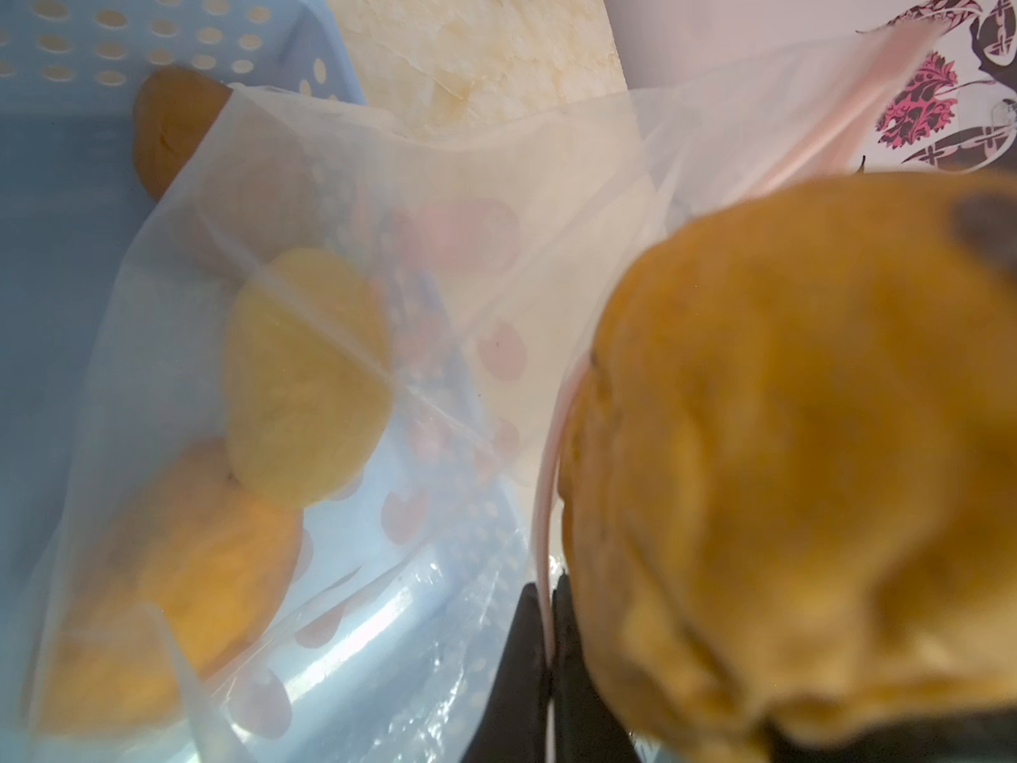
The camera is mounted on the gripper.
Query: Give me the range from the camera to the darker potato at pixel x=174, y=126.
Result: Seen from the camera, the darker potato at pixel x=174, y=126 lies at a depth of 15.9 centimeters.
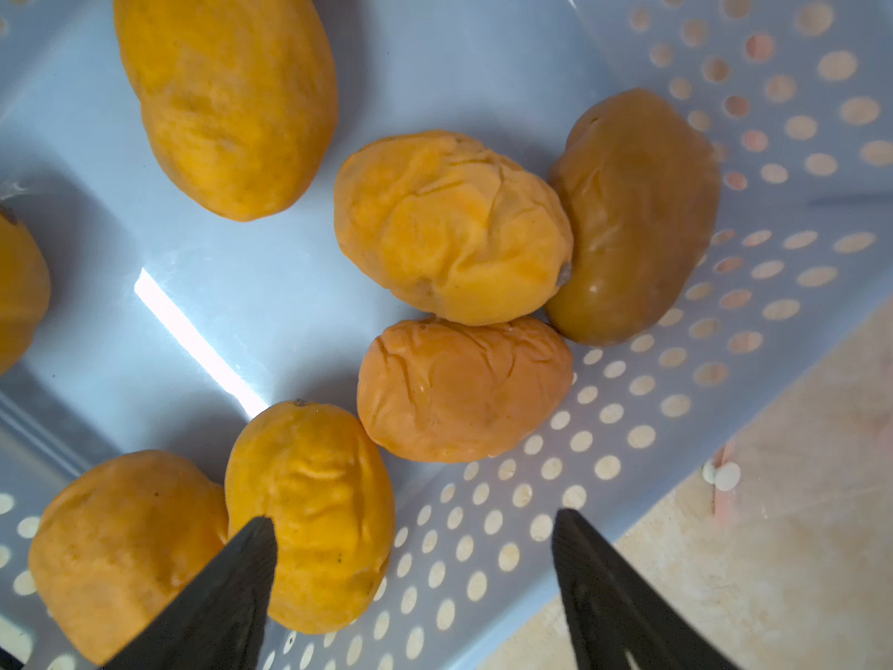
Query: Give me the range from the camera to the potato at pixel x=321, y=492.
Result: Seen from the camera, the potato at pixel x=321, y=492 lies at a depth of 13.5 centimeters.
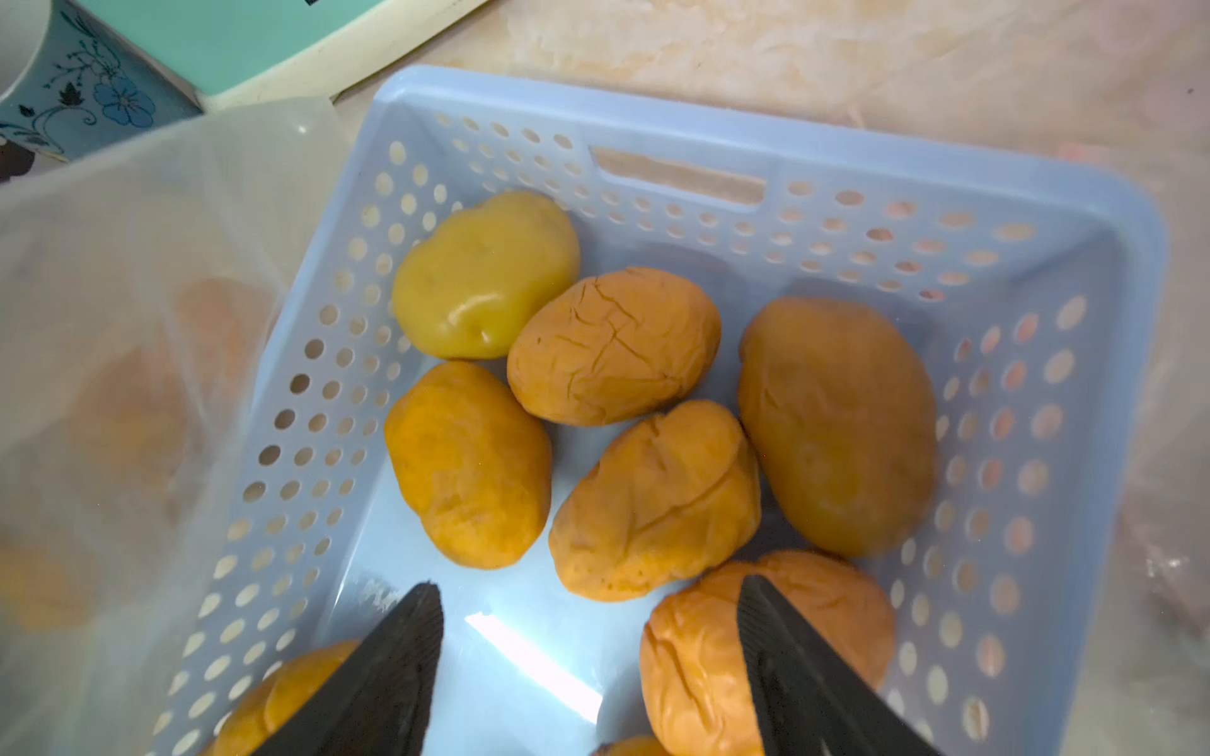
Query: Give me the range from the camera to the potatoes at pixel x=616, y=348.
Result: Seen from the camera, the potatoes at pixel x=616, y=348 lies at a depth of 15.8 centimeters.
